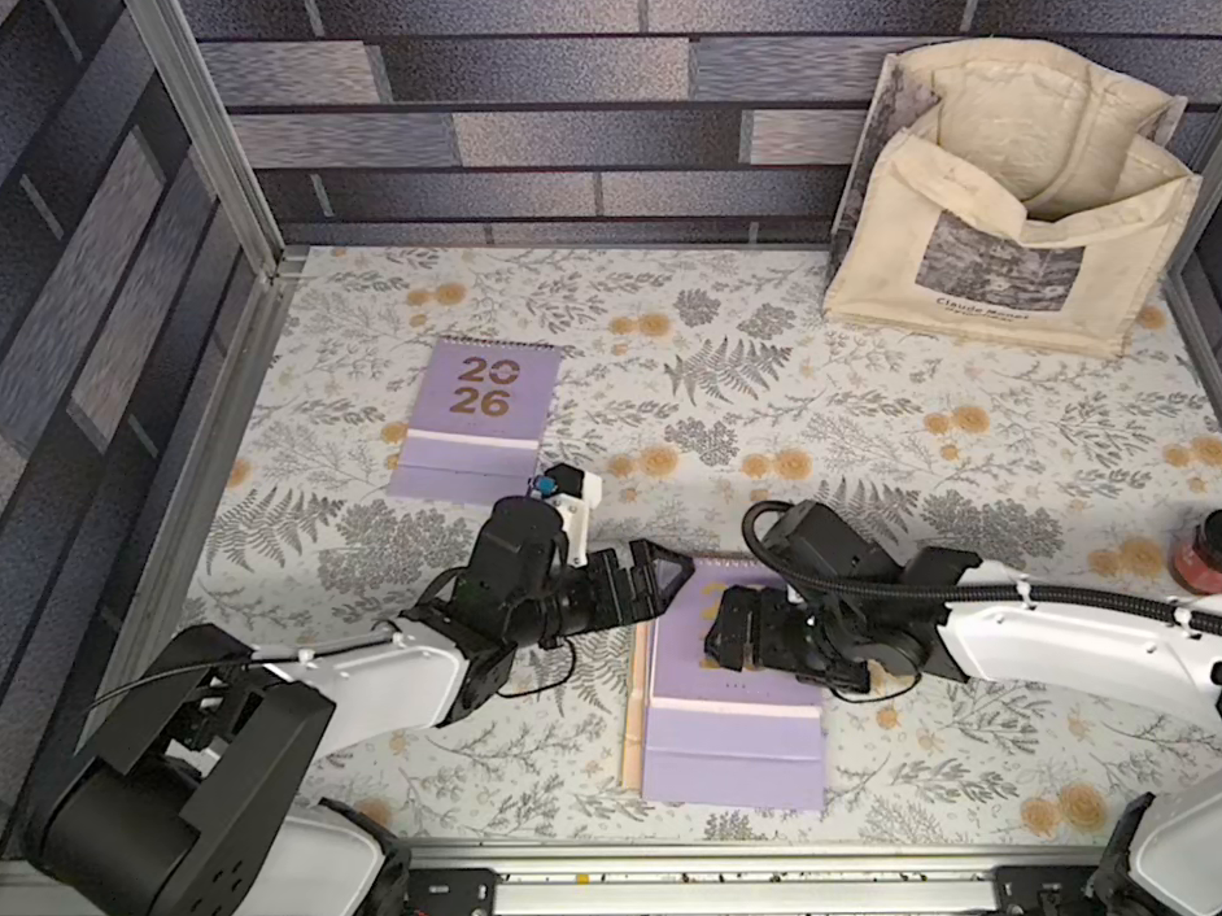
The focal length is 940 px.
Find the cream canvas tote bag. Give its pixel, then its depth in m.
(1031, 195), 1.135 m
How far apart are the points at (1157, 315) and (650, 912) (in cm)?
89.4
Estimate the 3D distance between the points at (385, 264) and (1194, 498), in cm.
99.2
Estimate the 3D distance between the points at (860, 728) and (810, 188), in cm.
65.4
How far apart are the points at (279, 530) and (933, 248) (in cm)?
77.2
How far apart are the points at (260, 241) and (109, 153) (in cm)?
30.6
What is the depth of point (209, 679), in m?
0.475
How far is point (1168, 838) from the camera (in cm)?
60.8
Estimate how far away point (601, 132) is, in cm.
114.2
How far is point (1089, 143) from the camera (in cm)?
104.5
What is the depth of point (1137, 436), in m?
1.059
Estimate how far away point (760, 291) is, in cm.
119.6
